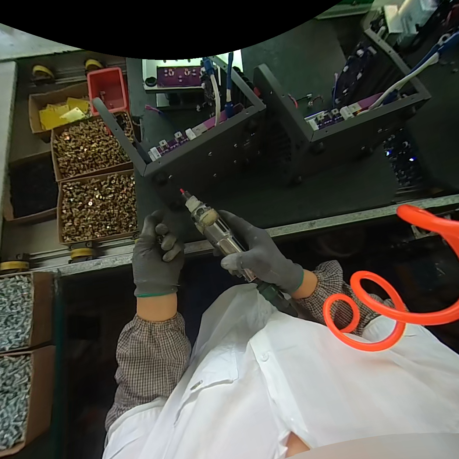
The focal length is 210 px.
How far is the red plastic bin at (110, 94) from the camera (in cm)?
60.1
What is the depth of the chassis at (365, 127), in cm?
41.3
